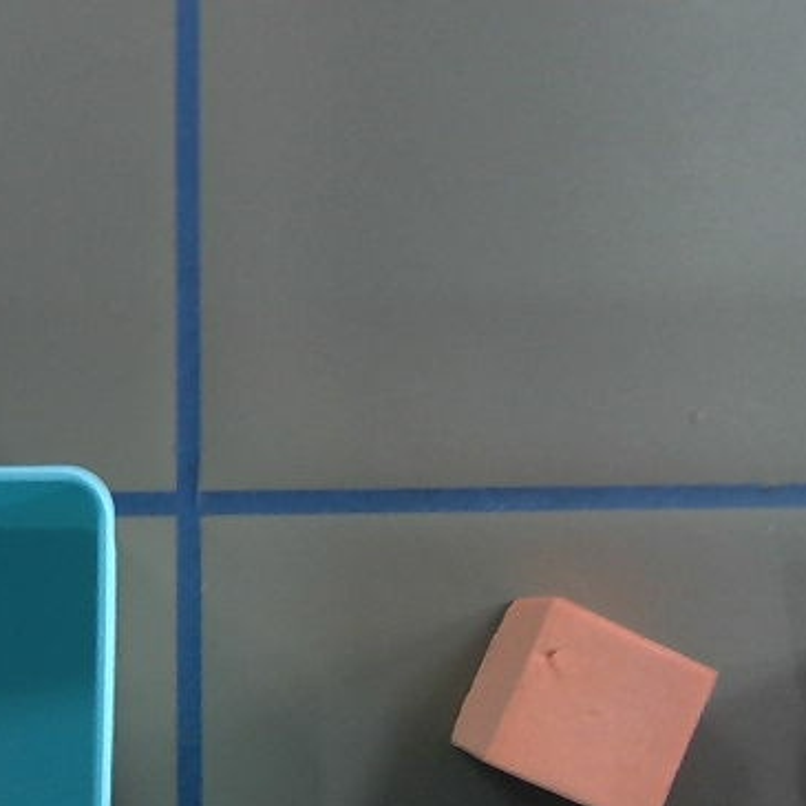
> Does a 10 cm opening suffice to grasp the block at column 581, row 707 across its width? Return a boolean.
True
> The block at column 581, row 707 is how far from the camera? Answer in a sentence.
The block at column 581, row 707 appears at a camera distance of 35.3 cm.
